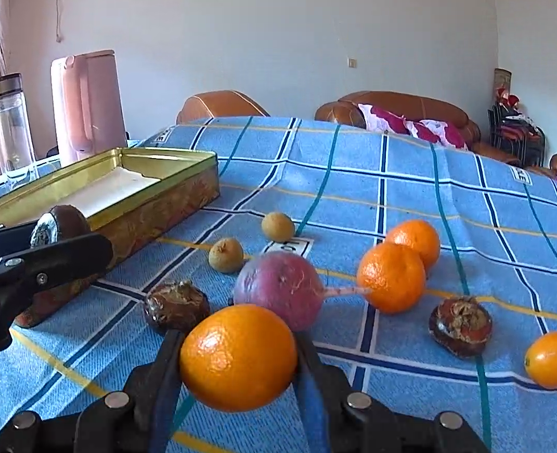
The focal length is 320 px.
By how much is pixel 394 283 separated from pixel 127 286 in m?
0.19

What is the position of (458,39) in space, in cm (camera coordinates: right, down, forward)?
(223.5, -227.4, 291.0)

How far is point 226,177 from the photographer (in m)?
0.45

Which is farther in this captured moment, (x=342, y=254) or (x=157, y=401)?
(x=342, y=254)

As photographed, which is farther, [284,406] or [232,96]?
[232,96]

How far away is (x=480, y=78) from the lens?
10.534 ft

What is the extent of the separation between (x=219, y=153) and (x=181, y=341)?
1.431 feet

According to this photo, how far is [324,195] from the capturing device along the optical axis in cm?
39.0

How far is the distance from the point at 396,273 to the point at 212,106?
1.44 m

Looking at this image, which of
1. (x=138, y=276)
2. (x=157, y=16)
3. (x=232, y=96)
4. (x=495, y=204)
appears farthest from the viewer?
(x=157, y=16)

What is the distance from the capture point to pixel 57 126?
0.46 meters

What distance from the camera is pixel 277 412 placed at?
135 millimetres

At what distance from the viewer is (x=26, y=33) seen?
1581mm

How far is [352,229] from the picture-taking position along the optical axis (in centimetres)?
31.5

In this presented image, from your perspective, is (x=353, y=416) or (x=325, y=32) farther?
(x=325, y=32)

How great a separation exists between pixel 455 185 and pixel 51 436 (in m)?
0.47

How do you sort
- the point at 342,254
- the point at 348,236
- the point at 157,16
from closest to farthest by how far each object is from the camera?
the point at 342,254, the point at 348,236, the point at 157,16

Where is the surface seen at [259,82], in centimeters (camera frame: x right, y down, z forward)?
(-12.7, -122.8, 252.4)

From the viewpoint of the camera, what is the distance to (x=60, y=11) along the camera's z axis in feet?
5.37

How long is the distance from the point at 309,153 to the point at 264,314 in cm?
40.0

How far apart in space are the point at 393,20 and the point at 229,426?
3.56 m

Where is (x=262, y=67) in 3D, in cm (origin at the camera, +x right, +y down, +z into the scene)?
(-9.4, -135.4, 247.6)

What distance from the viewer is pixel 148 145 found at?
1.797 ft
